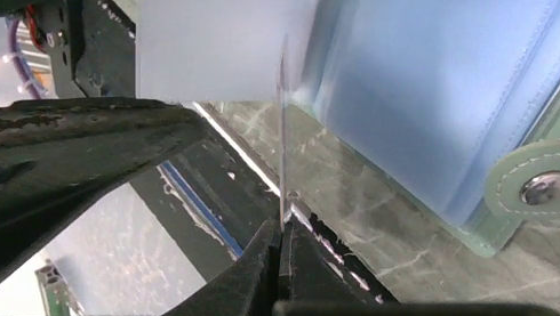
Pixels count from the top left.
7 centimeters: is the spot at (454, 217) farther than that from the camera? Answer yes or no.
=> Yes.
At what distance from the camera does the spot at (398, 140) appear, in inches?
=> Estimated at 6.2 inches.
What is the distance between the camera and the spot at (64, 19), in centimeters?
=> Close to 33.4 centimeters.
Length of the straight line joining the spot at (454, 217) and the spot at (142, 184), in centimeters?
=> It's about 24.2 centimeters.
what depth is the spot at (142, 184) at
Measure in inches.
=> Its depth is about 13.5 inches.
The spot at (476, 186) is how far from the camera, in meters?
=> 0.141 meters or so.
